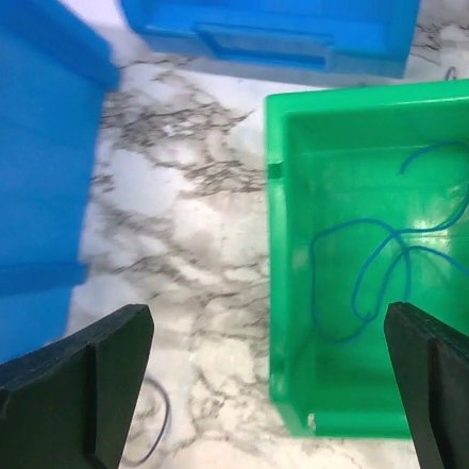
In the picture, does the path from the small green plastic bin at pixel (x=339, y=144) to the blue bin at pixel (x=332, y=36) go down or up?
A: up B: down
A
Please indicate whether the robot's gripper is to the left or right of the small green plastic bin at pixel (x=339, y=144) in the image.
A: right B: left
B
Suppose the gripper slides to the right. Is it moving toward the blue bin at pixel (x=332, y=36)?
A: No B: Yes
B
